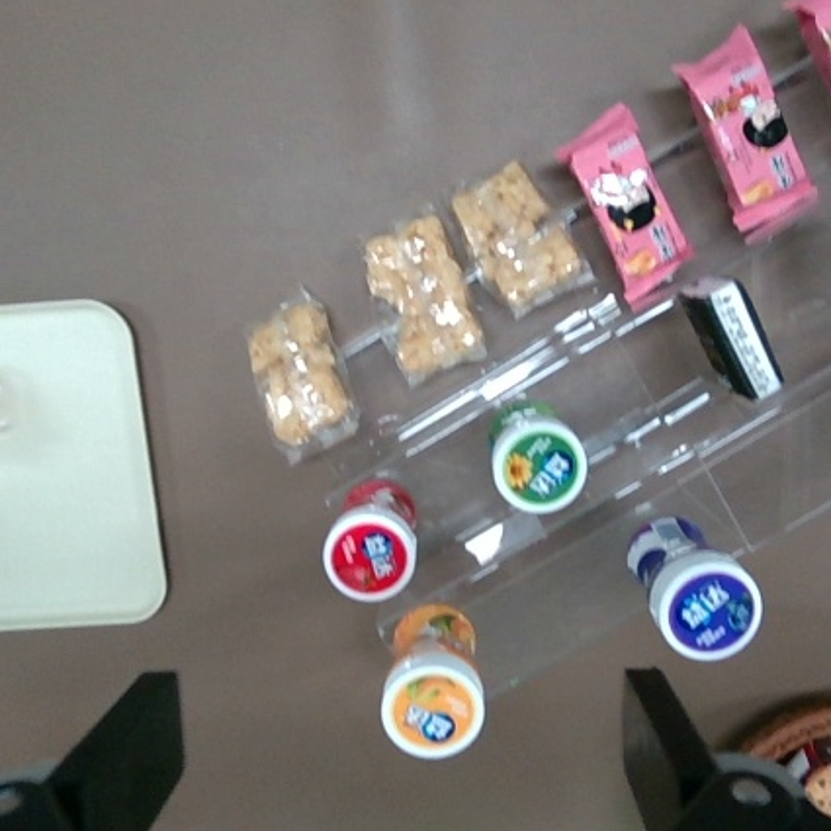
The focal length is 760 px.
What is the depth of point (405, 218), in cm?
57.7
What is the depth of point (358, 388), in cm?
60.0
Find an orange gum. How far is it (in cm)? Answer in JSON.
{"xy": [433, 702], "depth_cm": 39.6}
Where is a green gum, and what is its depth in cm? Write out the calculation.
Position in the image: (538, 460)
Edge pixels: (491, 460), (587, 460)
Apparent span = 587 - 491 = 96 px
Real span ≈ 5.6 cm
Depth = focal length × real span / apparent span = 760 × 5.6 / 96 = 44.3 cm
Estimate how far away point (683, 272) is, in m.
0.579
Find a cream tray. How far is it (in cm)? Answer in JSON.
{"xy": [38, 456], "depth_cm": 60.7}
